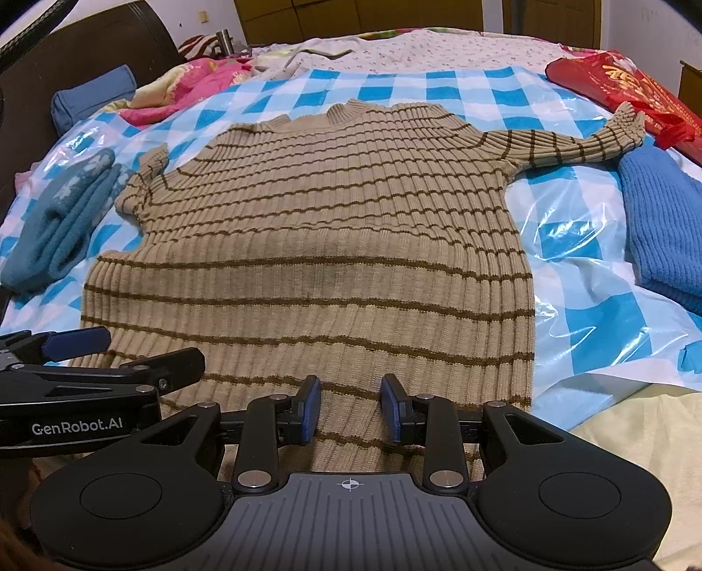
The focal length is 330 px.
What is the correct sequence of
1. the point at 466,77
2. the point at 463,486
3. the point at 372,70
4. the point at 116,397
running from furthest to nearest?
the point at 372,70 > the point at 466,77 > the point at 116,397 > the point at 463,486

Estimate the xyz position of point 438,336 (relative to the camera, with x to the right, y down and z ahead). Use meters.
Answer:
(0.046, 0.017, 0.171)

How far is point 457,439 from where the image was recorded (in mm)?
70

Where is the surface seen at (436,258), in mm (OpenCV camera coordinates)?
(50, -27, 191)

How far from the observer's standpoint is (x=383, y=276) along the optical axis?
0.190 m

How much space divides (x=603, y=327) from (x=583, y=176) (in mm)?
184

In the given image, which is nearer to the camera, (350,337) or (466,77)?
(350,337)

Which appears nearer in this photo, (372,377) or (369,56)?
(372,377)

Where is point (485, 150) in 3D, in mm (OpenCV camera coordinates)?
(136, -157, 290)

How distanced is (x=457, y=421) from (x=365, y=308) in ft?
0.361

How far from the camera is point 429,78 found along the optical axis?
0.470 m

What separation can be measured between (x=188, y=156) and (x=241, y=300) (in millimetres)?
366

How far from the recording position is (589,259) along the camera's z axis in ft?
0.630

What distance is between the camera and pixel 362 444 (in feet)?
0.427

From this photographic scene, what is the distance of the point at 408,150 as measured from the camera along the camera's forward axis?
30.6 cm

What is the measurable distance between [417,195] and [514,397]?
18.0 cm

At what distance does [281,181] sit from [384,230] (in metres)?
0.162

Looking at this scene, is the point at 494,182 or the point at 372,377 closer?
the point at 372,377

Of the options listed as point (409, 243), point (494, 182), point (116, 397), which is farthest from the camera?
point (494, 182)

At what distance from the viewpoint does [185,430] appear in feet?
0.245

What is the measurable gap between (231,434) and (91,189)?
1.717 feet

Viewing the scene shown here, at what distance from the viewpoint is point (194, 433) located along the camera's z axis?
6.9 cm

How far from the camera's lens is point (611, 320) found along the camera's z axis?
0.519 ft
